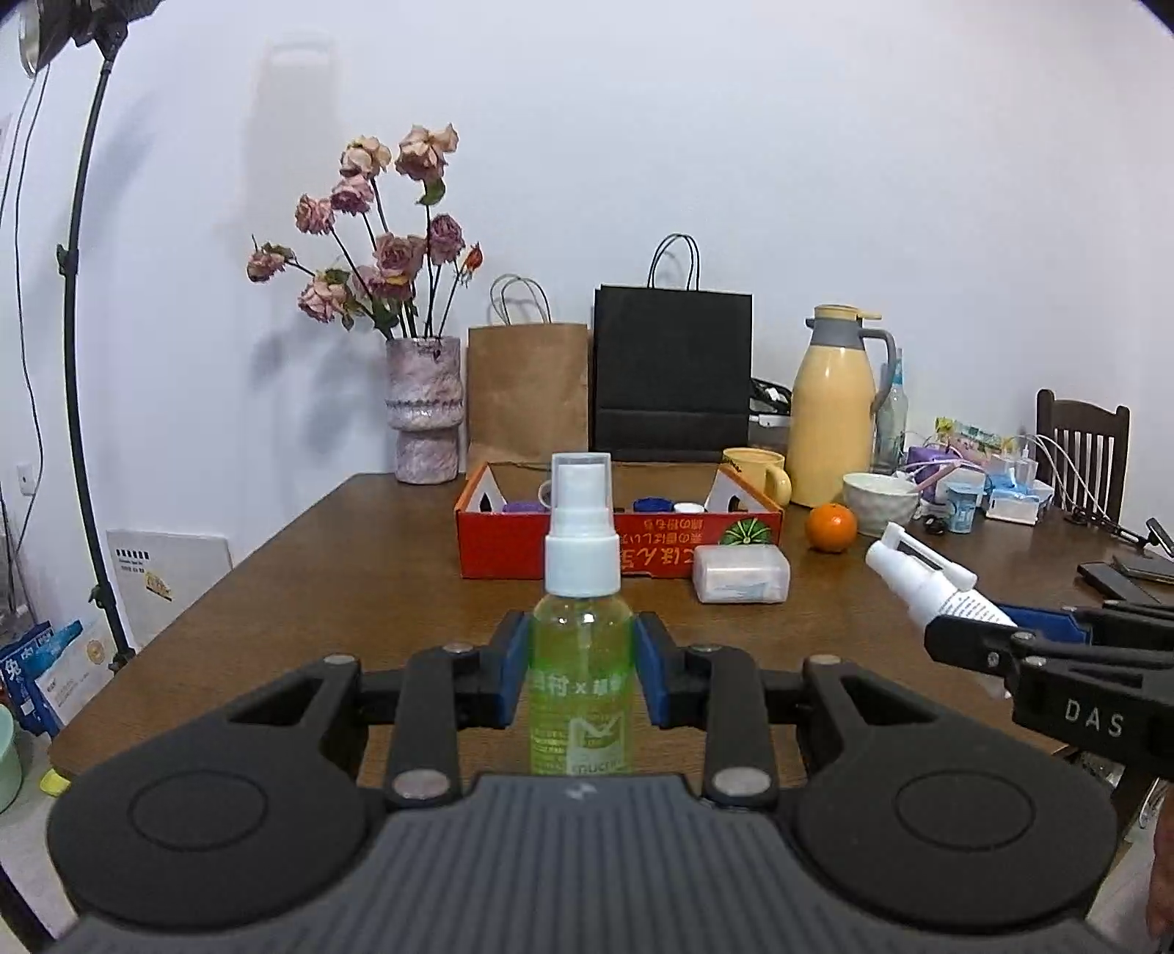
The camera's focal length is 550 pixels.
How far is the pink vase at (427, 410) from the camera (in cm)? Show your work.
True size: about 12.5 cm
Edge pixels: (388, 410), (464, 410)
Apparent size = 464 - 388 = 76 px
Depth = focal length * true size / apparent size = 550 * 12.5 / 76 = 90.5 cm
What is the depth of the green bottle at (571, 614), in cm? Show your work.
True size: about 2.8 cm
Edge pixels: (533, 614), (631, 614)
Apparent size = 631 - 533 = 98 px
Depth = focal length * true size / apparent size = 550 * 2.8 / 98 = 15.7 cm
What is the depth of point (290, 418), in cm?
95.6
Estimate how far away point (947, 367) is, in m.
0.980
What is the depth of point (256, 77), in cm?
74.9
